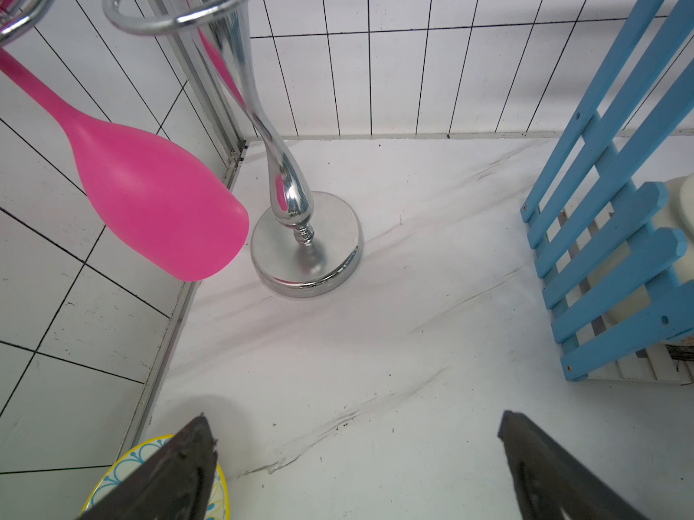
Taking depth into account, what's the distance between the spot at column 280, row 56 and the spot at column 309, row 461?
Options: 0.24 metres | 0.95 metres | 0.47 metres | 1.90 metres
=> 0.47 metres
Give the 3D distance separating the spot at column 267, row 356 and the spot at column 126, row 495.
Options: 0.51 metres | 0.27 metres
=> 0.27 metres
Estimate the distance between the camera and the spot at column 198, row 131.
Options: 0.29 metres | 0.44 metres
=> 0.44 metres
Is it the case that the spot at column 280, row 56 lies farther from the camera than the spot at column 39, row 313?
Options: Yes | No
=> Yes
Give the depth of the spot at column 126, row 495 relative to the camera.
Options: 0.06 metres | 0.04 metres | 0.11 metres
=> 0.06 metres
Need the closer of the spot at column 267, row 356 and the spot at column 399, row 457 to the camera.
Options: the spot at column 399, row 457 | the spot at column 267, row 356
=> the spot at column 399, row 457
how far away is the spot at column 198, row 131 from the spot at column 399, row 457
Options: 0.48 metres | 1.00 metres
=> 0.48 metres
